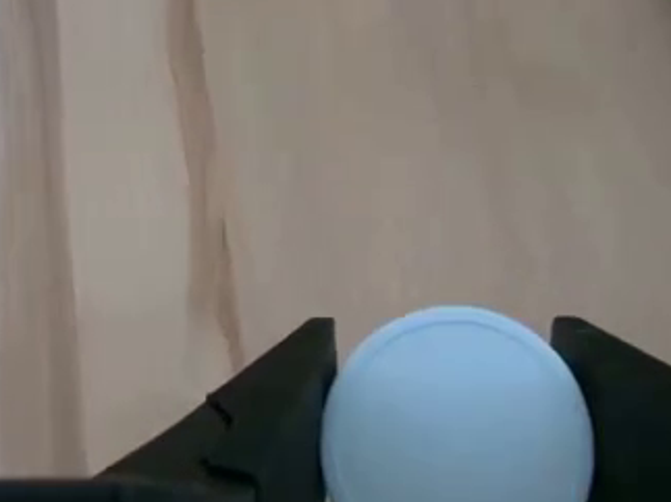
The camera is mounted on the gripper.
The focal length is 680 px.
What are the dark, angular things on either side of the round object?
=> Gripper fingers
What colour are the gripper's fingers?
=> The gripper's fingers are black.
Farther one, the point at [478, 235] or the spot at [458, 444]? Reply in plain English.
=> Looks like the point at [478, 235].
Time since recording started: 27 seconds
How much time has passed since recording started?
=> 27 seconds
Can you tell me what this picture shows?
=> A pale blue, round-topped object sits between two dark gripper fingers above a light surface with wood grain.
